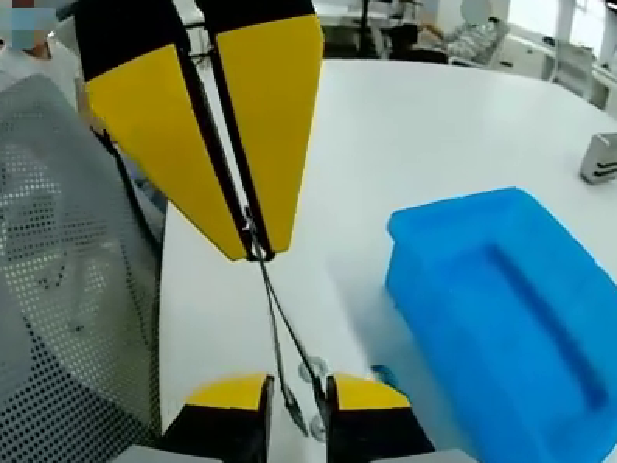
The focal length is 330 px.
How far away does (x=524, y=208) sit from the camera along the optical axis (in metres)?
0.194

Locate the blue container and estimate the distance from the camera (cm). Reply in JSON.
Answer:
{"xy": [527, 339], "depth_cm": 16.6}

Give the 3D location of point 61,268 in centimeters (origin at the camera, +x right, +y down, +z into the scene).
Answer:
(-13.4, 2.2, 14.2)

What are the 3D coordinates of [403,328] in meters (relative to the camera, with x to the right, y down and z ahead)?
(0.055, 0.057, 0.181)

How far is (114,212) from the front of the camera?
0.200m

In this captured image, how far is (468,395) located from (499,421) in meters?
0.024

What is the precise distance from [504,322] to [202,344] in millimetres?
183

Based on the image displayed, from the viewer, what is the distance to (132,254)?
20.4 centimetres

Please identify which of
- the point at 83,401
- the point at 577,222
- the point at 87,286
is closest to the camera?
the point at 83,401

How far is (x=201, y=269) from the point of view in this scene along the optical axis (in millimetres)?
211

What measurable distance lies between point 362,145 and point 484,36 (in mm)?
1968

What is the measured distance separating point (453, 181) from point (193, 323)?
0.864 ft

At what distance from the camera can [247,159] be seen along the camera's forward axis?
5.9cm

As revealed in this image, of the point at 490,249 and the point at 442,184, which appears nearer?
the point at 490,249

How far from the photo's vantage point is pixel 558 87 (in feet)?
2.553

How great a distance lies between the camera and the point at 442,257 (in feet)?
0.683

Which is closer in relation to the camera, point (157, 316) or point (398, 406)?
point (398, 406)

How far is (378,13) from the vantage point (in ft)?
6.001
